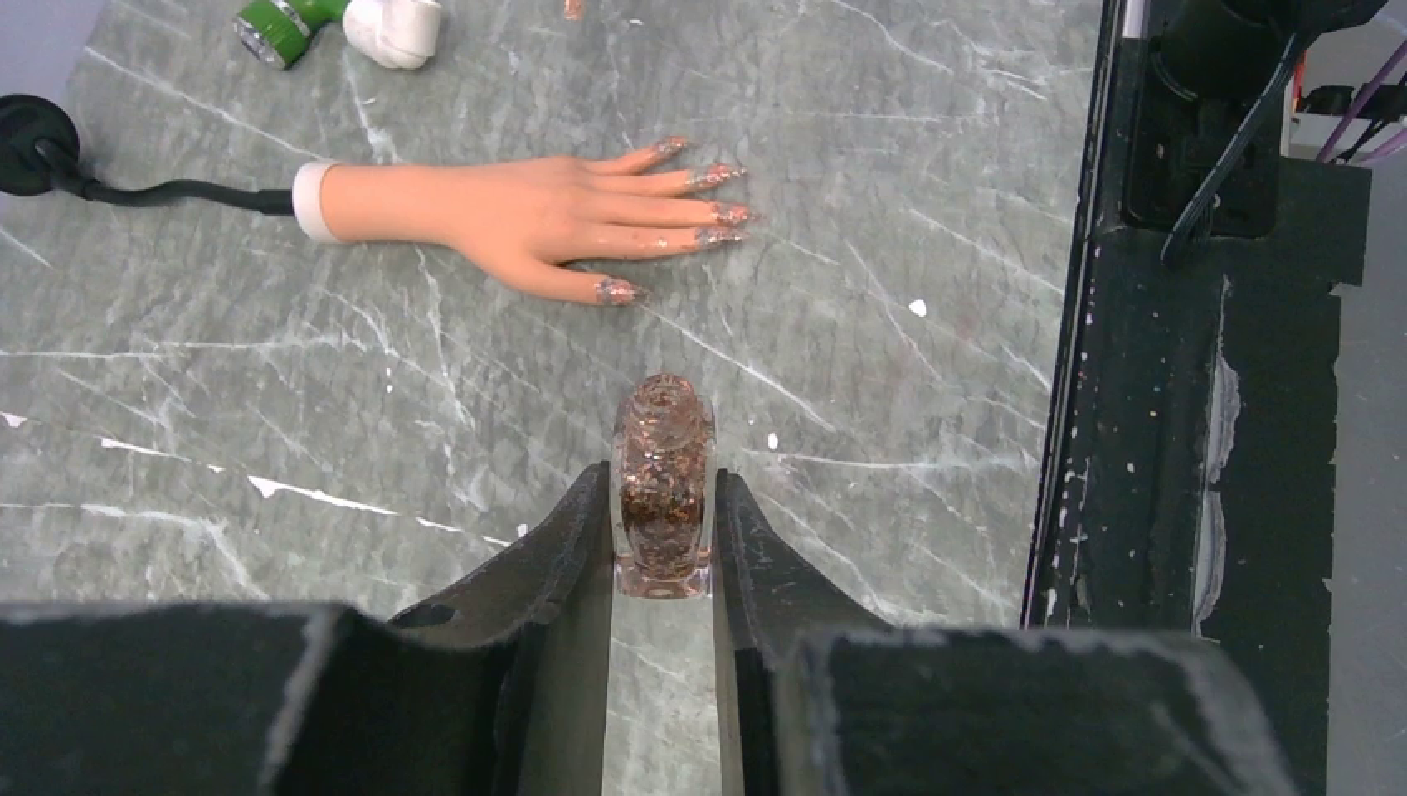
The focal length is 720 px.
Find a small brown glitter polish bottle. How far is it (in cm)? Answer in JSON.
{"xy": [664, 491], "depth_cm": 13.1}
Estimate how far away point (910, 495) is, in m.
0.36
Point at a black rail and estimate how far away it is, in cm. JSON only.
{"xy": [1195, 415], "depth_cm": 34.7}
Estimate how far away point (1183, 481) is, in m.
0.34
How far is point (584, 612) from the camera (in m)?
0.09
